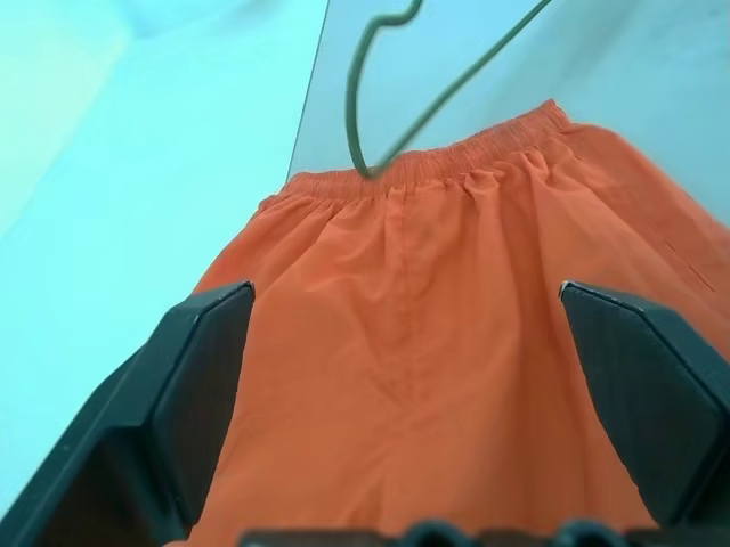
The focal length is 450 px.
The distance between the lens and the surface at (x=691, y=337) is 7.2 centimeters.
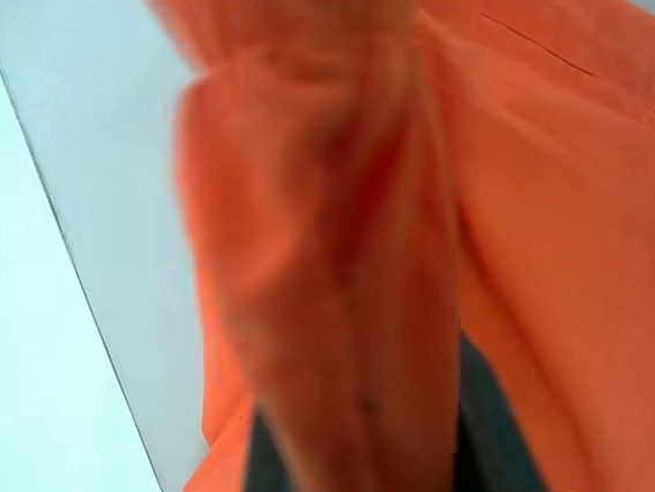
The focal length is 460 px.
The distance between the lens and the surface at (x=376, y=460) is 7.2 centimeters.
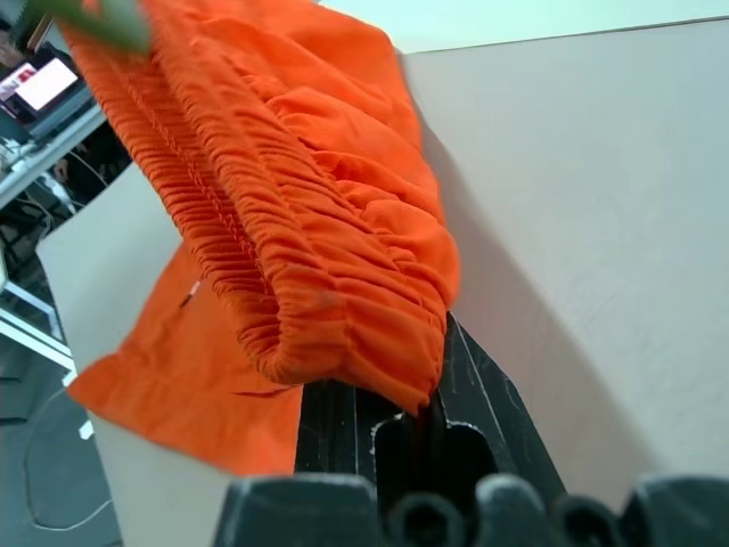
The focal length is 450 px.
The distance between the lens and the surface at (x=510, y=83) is 28.6 centimeters.
